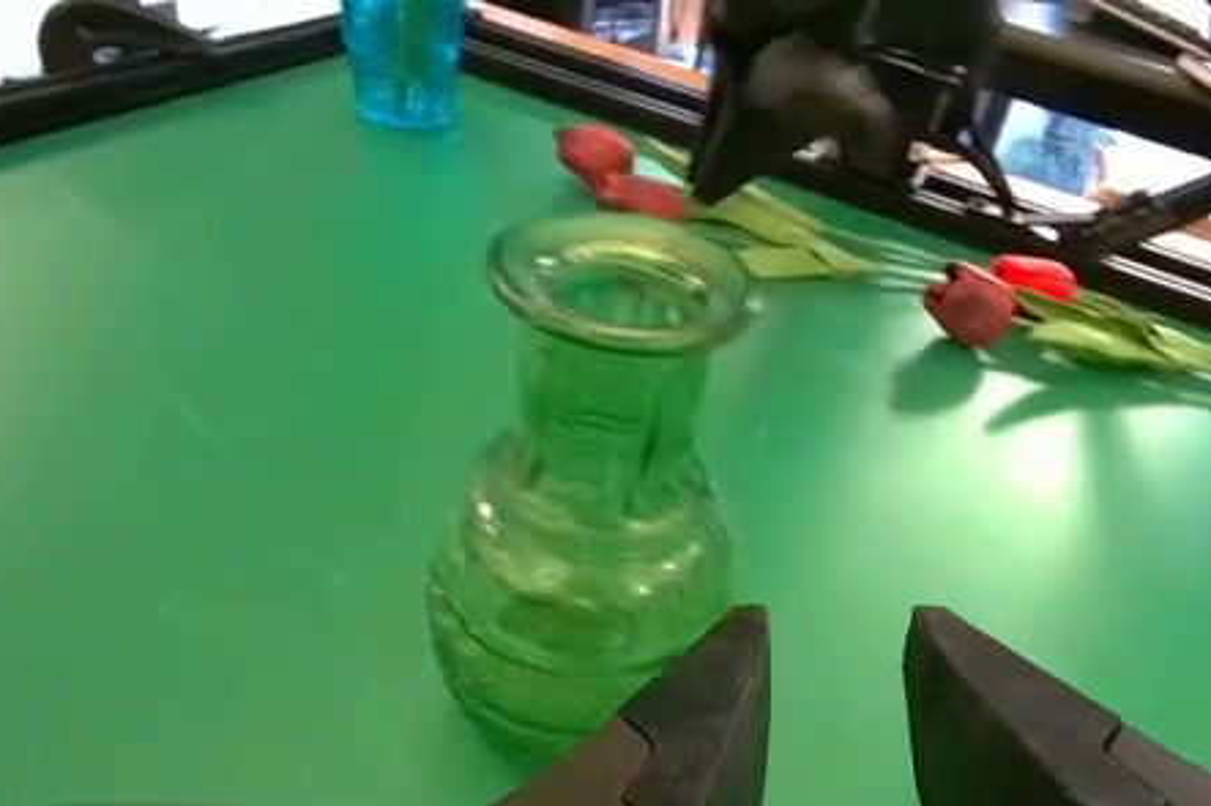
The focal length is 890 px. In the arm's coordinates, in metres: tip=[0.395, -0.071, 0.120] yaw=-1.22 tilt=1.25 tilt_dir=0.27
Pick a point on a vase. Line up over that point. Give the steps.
Vase: pixel (583, 493)
Going straight down, the gripper lands: below the picture
Gap right in the picture ≈ -0.034 m
Gap up in the picture ≈ 0.069 m
Picture right, in the arm's axes = (cos(yaw), sin(yaw)) = (cos(-1.22), sin(-1.22)) = (0.344, -0.939)
Picture up, in the arm's axes = (-sin(yaw), cos(yaw)) = (0.939, 0.344)
Move = gap right × picture right + gap up × picture up = -0.034 × (0.344, -0.939) + 0.069 × (0.939, 0.344) = (0.053, 0.056) m
New position = tip + move = (0.395, -0.071) + (0.053, 0.056) = (0.448, -0.015) m
Length of the move = √(0.053² + 0.056²) = 0.077 m
Lined up already (within 0.02 m)? 0.077 ≥ 0.02, so no
